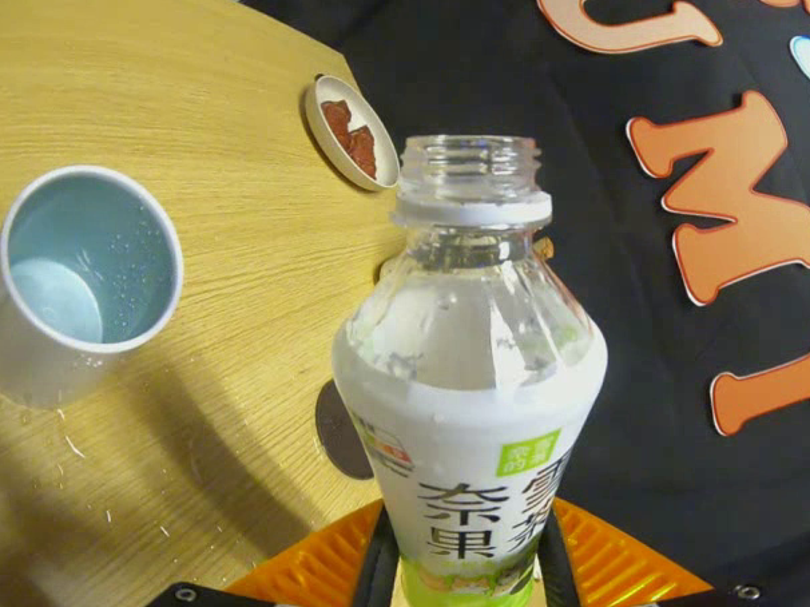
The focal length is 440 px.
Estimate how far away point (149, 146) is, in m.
0.25
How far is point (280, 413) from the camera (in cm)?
30.3
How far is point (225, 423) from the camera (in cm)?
25.1
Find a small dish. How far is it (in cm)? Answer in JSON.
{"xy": [380, 182], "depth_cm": 62.5}
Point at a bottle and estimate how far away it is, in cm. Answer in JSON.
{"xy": [468, 358], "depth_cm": 7.7}
